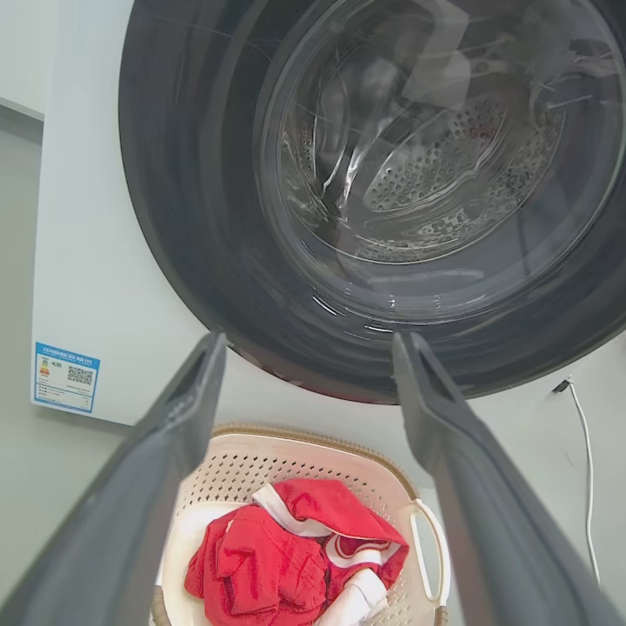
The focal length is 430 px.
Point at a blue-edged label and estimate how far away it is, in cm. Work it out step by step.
Pixel: (64, 368)
Edges: (36, 372), (95, 384)
Size in pixels = √((95 - 36)² + (384 - 372)²) = 60 px
Real size ≈ 6.9 cm
Distance from the camera = focal length · real size / size in pixels = 430 · 6.9 / 60 = 49.5 cm
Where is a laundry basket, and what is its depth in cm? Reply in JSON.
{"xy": [257, 455], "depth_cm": 50.3}
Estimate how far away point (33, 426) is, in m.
0.542
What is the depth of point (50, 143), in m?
0.320
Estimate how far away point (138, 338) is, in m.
0.452
